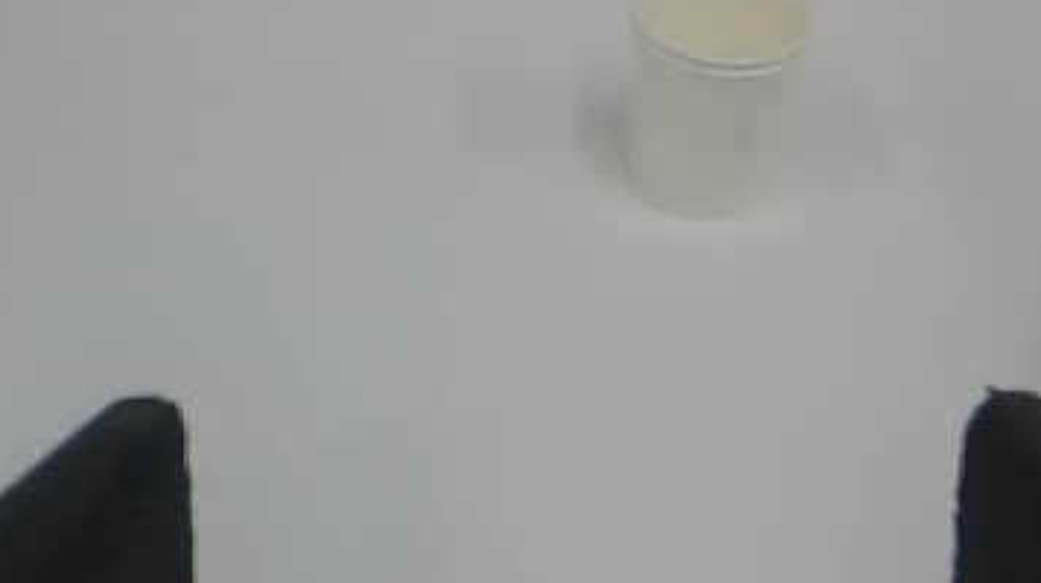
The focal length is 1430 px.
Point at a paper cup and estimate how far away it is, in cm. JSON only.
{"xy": [718, 30], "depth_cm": 57.1}
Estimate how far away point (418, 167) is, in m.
0.600
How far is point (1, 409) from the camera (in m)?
0.484
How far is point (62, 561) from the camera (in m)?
0.091
